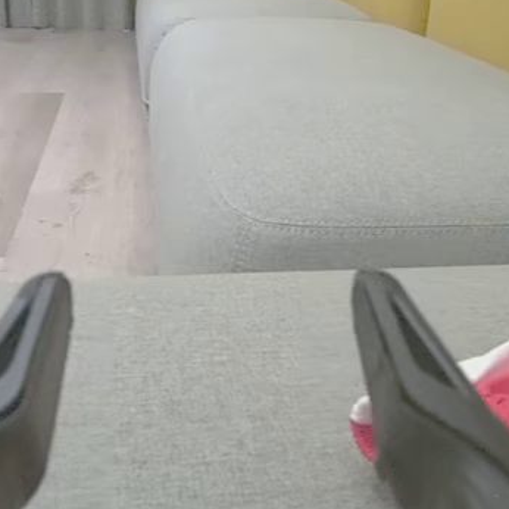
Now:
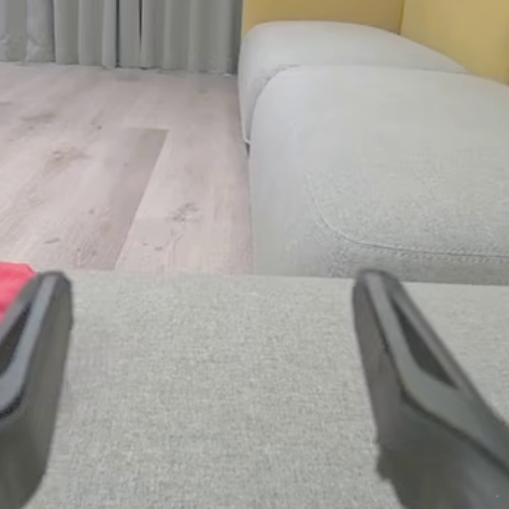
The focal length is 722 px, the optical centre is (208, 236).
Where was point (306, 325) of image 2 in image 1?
[192, 354]
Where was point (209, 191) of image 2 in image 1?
[110, 158]
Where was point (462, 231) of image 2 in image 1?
[375, 200]
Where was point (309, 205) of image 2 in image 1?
[206, 178]
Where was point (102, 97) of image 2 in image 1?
out of view
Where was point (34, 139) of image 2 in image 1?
out of view
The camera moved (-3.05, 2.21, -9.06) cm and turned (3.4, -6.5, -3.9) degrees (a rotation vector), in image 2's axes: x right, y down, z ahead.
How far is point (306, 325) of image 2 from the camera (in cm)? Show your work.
In image 1: (192, 354)
Lens distortion: small
Without the rotation = (192, 354) rotated by (-3.4, 6.5, 3.9) degrees = (265, 400)
Shift in y = 400 - 325 = 75 px
Pixels from centre = 400 - 236 = 164 px
Depth = (focal length * move down - pixels from centre * move ahead) / shift = (722 * 2.21 - 164 * (-9.06)) / 75 = (1595.62 - (-1485.84)) / 75 = 3081.46 / 75 = 41.1 cm
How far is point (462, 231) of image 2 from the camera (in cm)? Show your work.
In image 1: (375, 200)
Lens distortion: small
Without the rotation = (375, 200) rotated by (-3.4, 6.5, 3.9) degrees = (464, 257)
Shift in y = 257 - 231 = 26 px
Pixels from centre = 257 - 236 = 21 px
Depth = (focal length * move down - pixels from centre * move ahead) / shift = (722 * 2.21 - 21 * (-9.06)) / 26 = (1595.62 - (-190.26)) / 26 = 1785.88 / 26 = 68.7 cm
